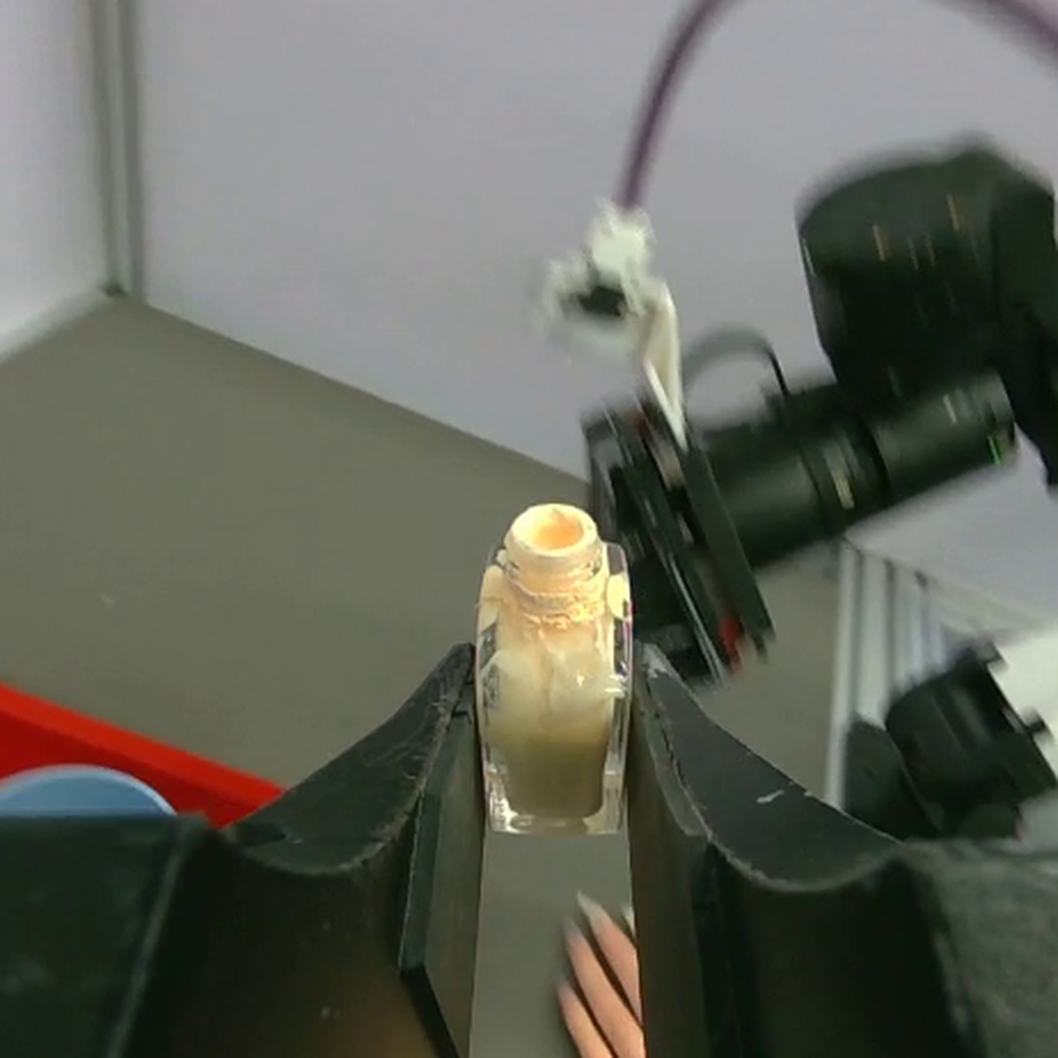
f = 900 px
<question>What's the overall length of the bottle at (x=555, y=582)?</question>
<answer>Approx. 0.047 metres.</answer>
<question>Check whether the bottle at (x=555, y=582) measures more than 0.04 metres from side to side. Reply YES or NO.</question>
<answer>NO.</answer>
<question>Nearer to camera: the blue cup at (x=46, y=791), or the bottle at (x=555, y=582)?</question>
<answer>The bottle.</answer>
